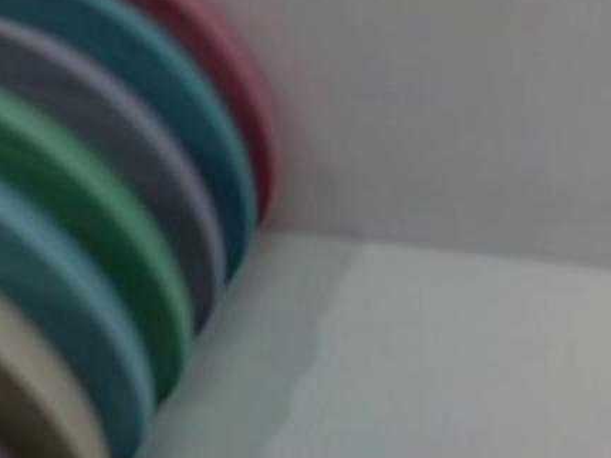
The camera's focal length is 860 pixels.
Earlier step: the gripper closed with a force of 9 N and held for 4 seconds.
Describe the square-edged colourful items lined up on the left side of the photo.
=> They're rounded, not square-edged.
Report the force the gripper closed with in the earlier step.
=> The gripper closed with a force of 9 N.
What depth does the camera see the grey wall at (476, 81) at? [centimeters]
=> 36.4 cm
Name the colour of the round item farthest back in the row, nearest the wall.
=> Red or pinkish red
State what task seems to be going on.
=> The gripper may be approaching a row of colourful round objects to pick one up or put one away, though the photo doesn't make the task certain.
